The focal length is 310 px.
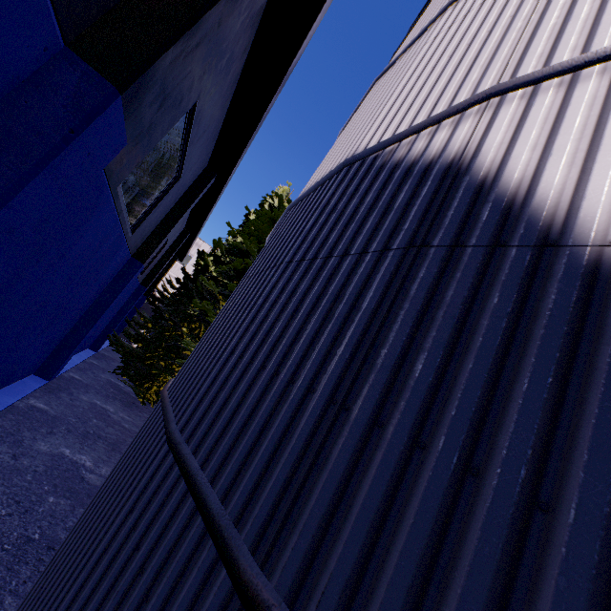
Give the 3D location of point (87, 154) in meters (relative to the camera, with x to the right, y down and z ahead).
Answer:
(-2.18, -1.51, 3.05)

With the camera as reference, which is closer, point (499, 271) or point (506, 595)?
point (506, 595)

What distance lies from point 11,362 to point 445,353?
9.75 meters

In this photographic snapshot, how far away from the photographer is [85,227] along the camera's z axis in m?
5.78

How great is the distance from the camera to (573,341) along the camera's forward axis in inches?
41.2

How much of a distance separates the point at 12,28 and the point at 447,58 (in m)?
3.67

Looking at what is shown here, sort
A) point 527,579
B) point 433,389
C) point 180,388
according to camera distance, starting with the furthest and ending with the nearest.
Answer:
point 180,388, point 433,389, point 527,579

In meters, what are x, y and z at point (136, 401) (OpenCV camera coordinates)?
(-7.85, 4.47, 14.23)

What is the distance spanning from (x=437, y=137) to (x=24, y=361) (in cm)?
1073

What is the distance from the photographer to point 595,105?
1547mm

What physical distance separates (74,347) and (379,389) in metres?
12.6

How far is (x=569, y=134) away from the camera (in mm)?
1540

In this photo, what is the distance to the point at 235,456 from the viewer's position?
1.74 meters

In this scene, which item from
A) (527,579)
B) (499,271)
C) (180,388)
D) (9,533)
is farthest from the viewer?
(9,533)

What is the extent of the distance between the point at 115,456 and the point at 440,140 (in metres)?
9.90

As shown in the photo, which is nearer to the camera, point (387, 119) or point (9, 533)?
point (387, 119)

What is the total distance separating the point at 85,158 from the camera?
306cm

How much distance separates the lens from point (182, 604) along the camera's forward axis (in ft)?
4.54

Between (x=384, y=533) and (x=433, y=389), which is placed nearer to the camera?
(x=384, y=533)

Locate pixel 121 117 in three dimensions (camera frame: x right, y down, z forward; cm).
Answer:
(-191, -195, 317)

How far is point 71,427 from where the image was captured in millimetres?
8281

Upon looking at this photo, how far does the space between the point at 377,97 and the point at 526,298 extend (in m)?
4.30

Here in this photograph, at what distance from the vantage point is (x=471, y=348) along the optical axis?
123 centimetres
